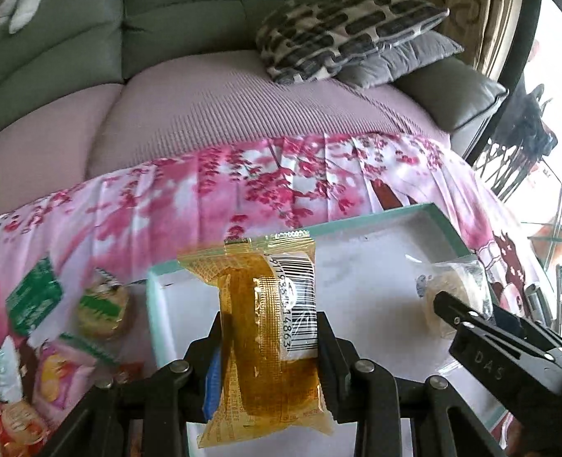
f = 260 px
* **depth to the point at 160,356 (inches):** 5.4
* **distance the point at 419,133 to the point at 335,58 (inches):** 9.3
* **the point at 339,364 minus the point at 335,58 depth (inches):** -13.5
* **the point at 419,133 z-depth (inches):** 18.6
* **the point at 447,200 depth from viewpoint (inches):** 12.1
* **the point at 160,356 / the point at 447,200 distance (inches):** 15.1
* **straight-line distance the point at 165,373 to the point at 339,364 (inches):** 2.3
